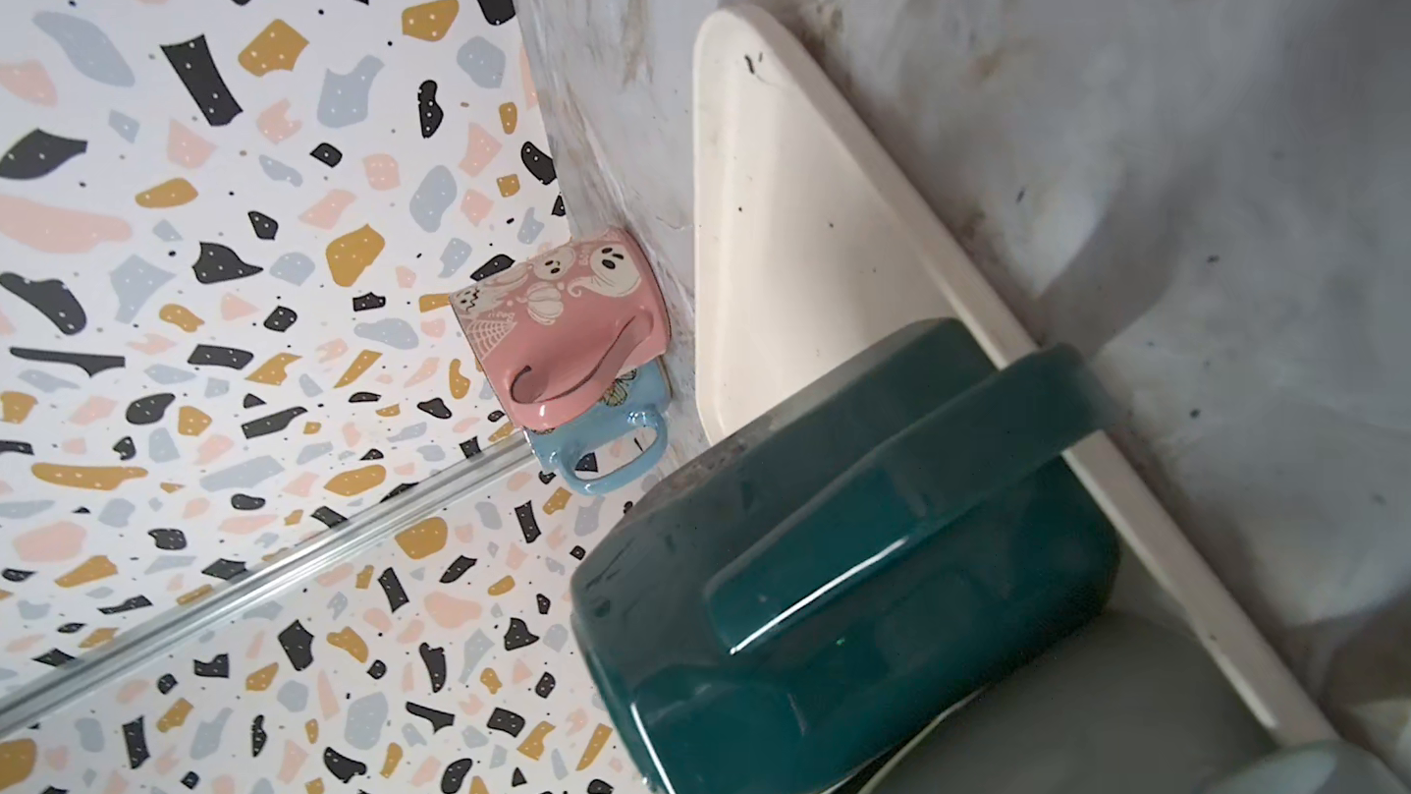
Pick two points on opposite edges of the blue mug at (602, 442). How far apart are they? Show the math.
Physical span ≈ 10.0 cm
Opposite edges: (554, 472), (668, 403)
Span in the image = √((668 - 554)² + (472 - 403)²) = 133 px
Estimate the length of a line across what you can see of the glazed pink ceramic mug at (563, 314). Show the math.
Physical span ≈ 9.7 cm
Opposite edges: (537, 256), (600, 397)
Span in the image = √((600 - 537)² + (397 - 256)²) = 154 px
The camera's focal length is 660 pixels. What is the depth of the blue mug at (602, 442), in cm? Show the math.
Distance from the camera = focal length × physical span / span in the image = 660 × 10.0 / 133 = 49.6 cm
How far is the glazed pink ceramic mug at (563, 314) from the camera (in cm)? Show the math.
Distance from the camera = focal length × physical span / span in the image = 660 × 9.7 / 154 = 41.6 cm
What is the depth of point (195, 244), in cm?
49.4
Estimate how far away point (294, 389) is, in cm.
65.0
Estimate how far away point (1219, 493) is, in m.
0.122
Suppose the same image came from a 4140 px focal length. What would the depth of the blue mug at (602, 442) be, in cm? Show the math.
Distance from the camera = focal length × physical span / span in the image = 4140 × 10.0 / 133 = 311.3 cm
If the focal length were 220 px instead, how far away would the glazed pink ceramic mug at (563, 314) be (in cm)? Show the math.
Distance from the camera = focal length × physical span / span in the image = 220 × 9.7 / 154 = 13.9 cm
